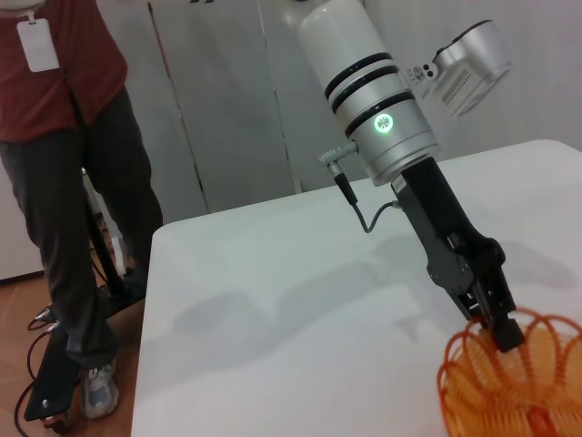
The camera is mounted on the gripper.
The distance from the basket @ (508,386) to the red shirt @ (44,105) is one hundred fourteen centimetres.
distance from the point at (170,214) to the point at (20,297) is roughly seventy-five centimetres
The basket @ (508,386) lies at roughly thirty-nine centimetres from the camera.
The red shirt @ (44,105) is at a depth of one hundred twenty-one centimetres.
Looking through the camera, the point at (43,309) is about two hundred twenty centimetres away.
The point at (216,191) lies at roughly two hundred twelve centimetres from the camera.
